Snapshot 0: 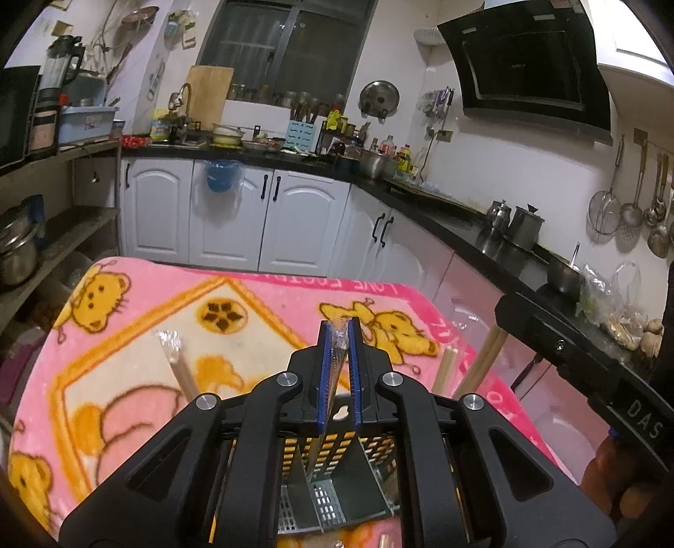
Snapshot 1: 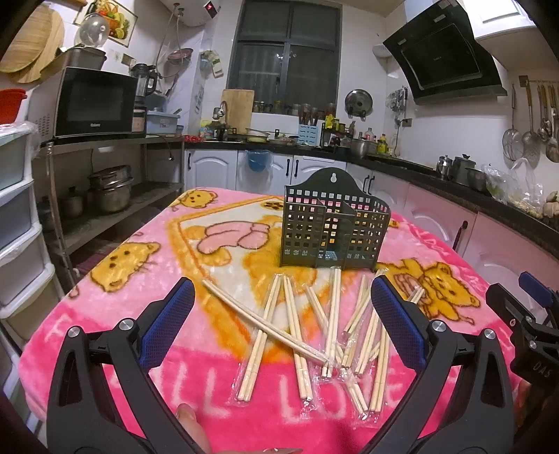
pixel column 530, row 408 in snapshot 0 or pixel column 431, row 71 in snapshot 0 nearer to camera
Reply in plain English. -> Comparing how far pixel column 530, row 408 in snapshot 0 and pixel column 431, row 71 in snapshot 0 are from the camera, the nearer is pixel column 530, row 408 in snapshot 0.
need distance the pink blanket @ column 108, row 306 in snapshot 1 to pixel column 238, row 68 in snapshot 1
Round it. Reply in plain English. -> The real-world distance between the pink blanket @ column 108, row 306 in snapshot 1 and pixel column 238, row 68 in snapshot 1 is approximately 2.5m.
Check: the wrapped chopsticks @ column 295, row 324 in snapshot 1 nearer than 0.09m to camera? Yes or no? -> No
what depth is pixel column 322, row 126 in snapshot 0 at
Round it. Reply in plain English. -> As far as I can tell, pixel column 322, row 126 in snapshot 0 is 1.6m from the camera.
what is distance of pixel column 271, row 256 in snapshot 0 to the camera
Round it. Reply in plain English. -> The depth of pixel column 271, row 256 in snapshot 0 is 1.4m.
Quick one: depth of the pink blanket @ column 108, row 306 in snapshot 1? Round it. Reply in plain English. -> Looking through the camera, the pink blanket @ column 108, row 306 in snapshot 1 is about 0.2m away.
